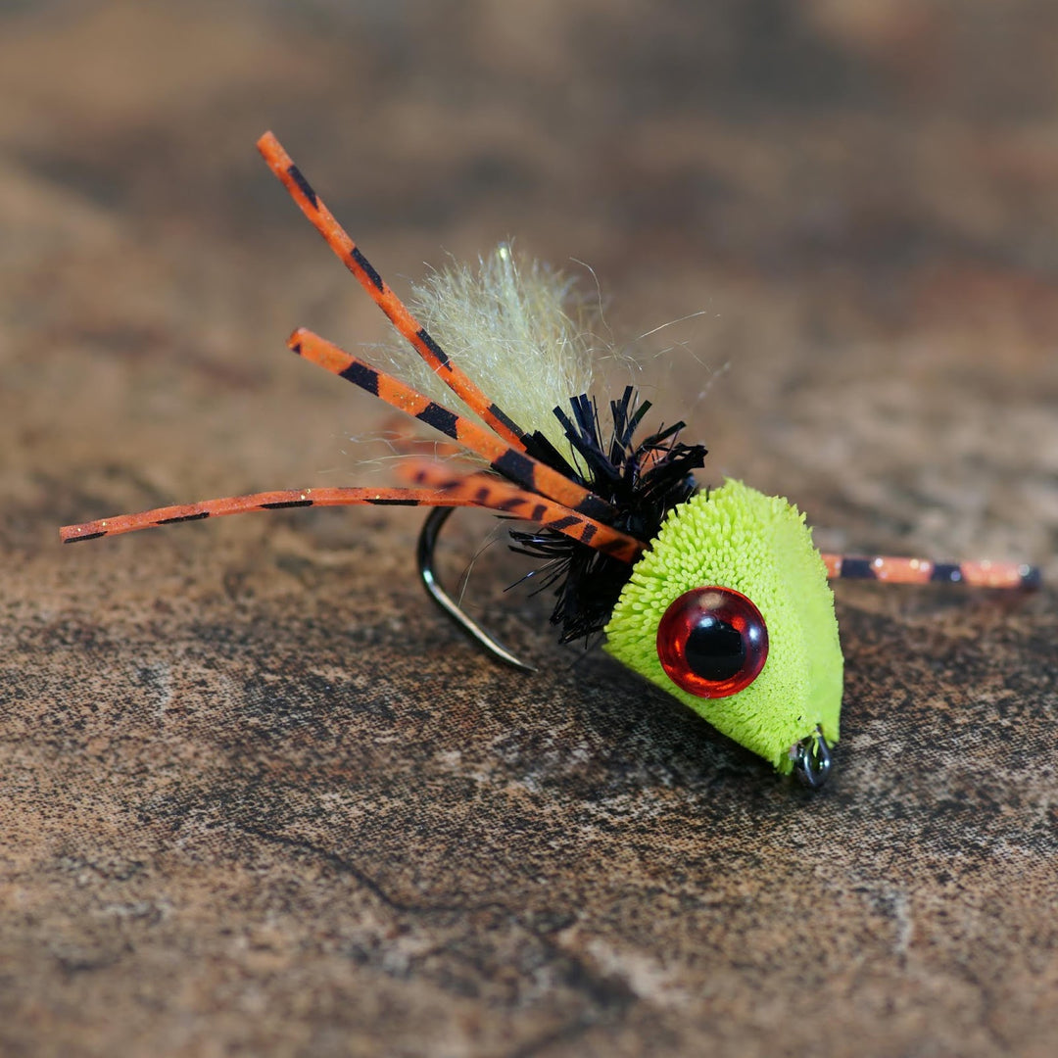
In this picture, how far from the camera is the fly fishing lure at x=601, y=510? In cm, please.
Roughly 8.9 centimetres.
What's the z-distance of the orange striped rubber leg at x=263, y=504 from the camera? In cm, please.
Looks like 8.7 centimetres.
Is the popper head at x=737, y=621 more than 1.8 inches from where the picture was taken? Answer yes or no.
yes
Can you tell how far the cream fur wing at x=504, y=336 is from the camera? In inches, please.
That's 3.6 inches.
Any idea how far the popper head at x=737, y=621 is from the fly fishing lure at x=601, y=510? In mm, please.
Close to 9 millimetres.
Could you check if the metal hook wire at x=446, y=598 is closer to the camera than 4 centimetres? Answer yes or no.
no
